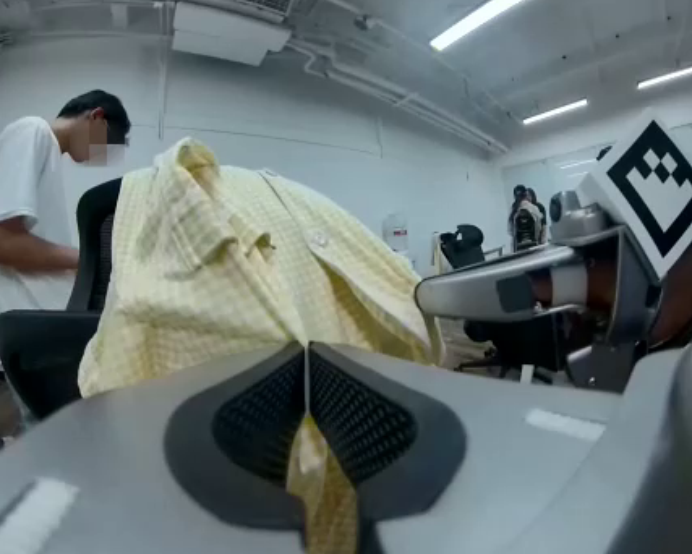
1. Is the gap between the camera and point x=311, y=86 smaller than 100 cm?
No
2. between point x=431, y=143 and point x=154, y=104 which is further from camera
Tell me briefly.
Point x=431, y=143 is the farther one.
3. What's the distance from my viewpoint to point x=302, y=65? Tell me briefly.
Maybe 215 cm.
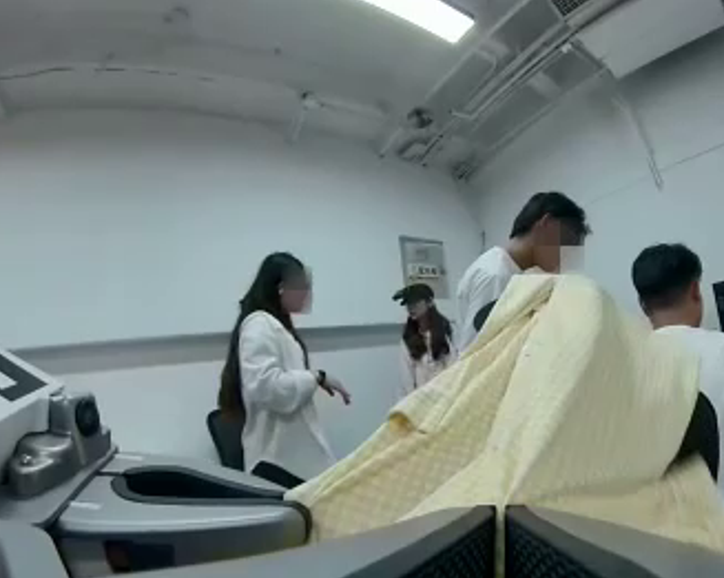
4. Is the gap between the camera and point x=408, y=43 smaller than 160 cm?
No
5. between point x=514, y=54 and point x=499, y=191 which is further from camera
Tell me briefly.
Point x=499, y=191 is the farther one.
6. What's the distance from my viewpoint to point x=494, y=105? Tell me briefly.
Maybe 255 cm.
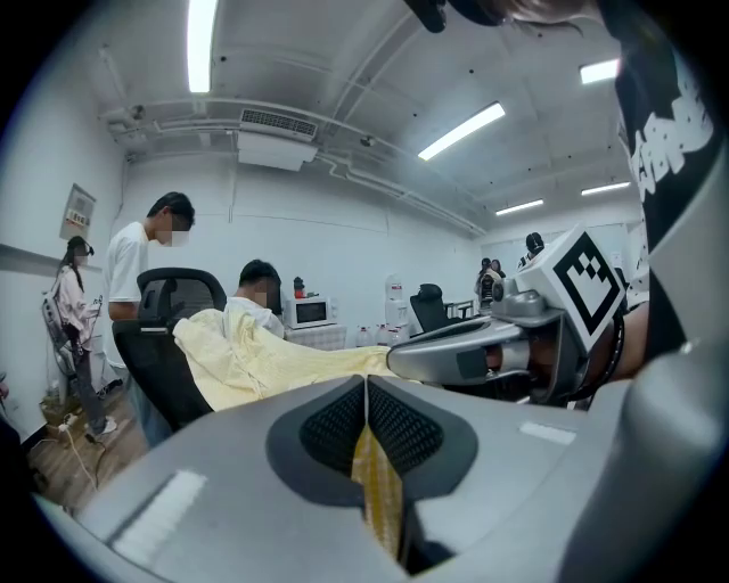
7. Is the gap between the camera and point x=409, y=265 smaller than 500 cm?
Yes
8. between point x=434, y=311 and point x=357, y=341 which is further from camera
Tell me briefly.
Point x=357, y=341 is the farther one.
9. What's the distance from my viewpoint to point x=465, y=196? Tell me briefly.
Maybe 389 cm.
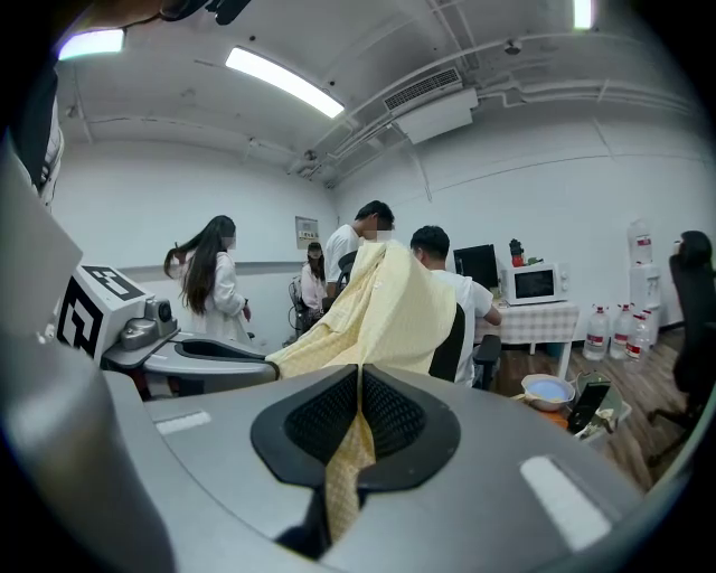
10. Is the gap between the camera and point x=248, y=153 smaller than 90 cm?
No
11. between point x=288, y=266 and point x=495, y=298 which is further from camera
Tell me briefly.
Point x=288, y=266 is the farther one.
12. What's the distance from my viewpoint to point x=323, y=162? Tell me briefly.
Maybe 247 cm.
